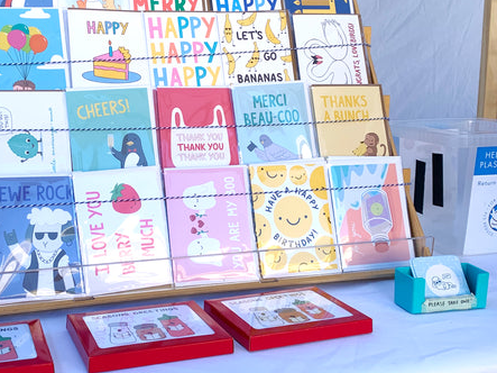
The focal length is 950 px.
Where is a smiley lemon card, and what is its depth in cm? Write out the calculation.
Pixel: (293, 218)
Edges: (283, 163), (302, 274)
Apparent size = √((302 − 283)² + (274 − 163)²) = 113 px
True size ≈ 13.2 cm
Depth = focal length × true size / apparent size = 950 × 13.2 / 113 = 111.0 cm
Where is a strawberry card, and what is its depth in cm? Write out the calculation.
Pixel: (122, 229)
Edges: (116, 171), (129, 289)
Apparent size = √((129 − 116)² + (289 − 171)²) = 119 px
True size ≈ 13.4 cm
Depth = focal length × true size / apparent size = 950 × 13.4 / 119 = 107.0 cm
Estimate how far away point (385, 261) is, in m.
1.131
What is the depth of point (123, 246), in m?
1.063
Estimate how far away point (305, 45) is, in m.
1.216
